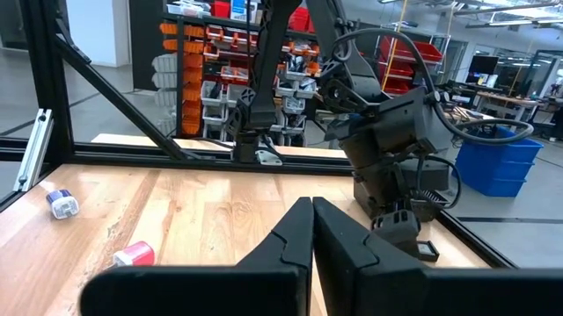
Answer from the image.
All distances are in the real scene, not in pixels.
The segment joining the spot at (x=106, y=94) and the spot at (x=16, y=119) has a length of eleven feet.
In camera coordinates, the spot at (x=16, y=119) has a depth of nine feet.
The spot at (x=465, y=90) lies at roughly fifteen feet from the camera.
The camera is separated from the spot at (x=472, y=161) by ten feet.
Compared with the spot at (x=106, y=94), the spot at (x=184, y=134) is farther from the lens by six feet.
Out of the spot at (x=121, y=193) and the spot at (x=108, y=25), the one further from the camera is the spot at (x=108, y=25).
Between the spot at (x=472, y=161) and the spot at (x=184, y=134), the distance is ten feet.
